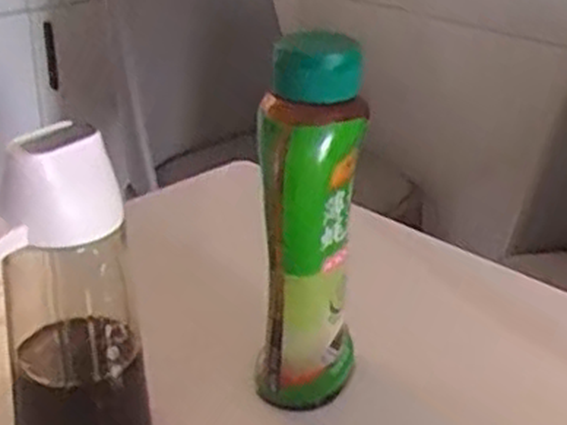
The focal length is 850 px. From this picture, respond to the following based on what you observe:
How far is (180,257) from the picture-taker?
32.22 inches

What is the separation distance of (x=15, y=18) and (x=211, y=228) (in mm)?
967

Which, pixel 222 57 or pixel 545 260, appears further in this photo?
pixel 222 57

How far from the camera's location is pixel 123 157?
1.756 meters

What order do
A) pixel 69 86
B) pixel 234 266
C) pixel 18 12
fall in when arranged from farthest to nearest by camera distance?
pixel 69 86 → pixel 18 12 → pixel 234 266

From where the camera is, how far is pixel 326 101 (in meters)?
0.502

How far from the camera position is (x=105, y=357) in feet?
1.617

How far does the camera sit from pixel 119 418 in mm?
525

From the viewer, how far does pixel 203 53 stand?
1665 millimetres

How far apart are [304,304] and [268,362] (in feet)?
0.170

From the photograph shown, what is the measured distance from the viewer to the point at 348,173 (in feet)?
1.751

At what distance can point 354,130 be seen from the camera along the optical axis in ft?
1.711

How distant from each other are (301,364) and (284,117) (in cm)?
16.5

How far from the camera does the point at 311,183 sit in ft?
1.652

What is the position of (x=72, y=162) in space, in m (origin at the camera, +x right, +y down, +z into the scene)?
(-0.113, -0.027, 0.456)

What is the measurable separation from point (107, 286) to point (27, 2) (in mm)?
1305

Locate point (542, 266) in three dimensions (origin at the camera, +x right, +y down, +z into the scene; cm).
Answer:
(37.2, 7.8, 120.5)

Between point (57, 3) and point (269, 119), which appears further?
point (57, 3)

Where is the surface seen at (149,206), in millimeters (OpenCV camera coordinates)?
(-120, -5, 763)

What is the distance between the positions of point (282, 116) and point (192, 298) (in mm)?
362

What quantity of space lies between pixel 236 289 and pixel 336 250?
0.357m

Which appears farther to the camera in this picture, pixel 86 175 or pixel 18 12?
pixel 18 12

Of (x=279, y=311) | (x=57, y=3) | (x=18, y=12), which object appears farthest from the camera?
(x=57, y=3)
